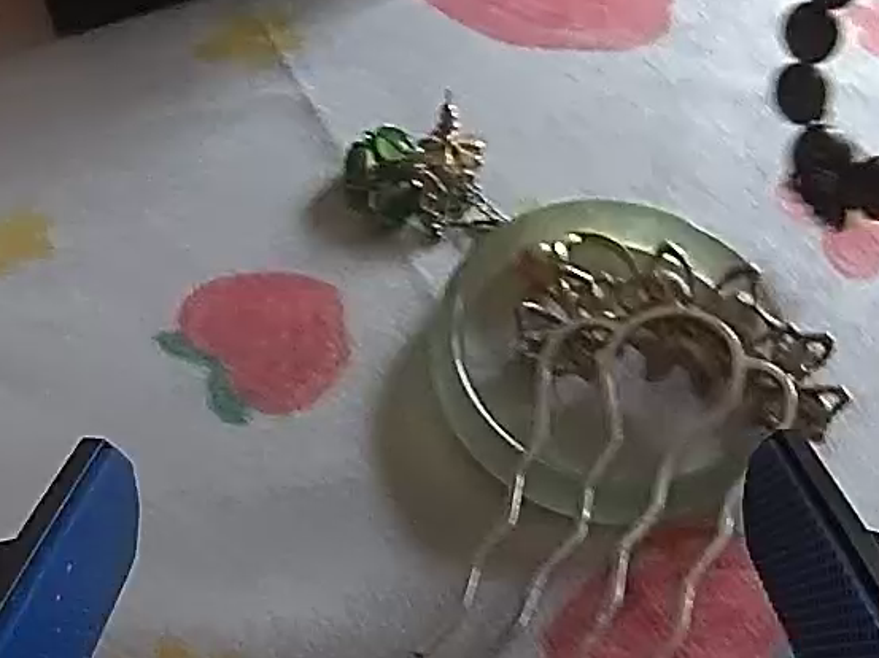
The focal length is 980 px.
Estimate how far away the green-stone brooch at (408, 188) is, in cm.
21.9
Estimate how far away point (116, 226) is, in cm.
20.1
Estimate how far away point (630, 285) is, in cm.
18.7
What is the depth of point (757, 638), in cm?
14.7
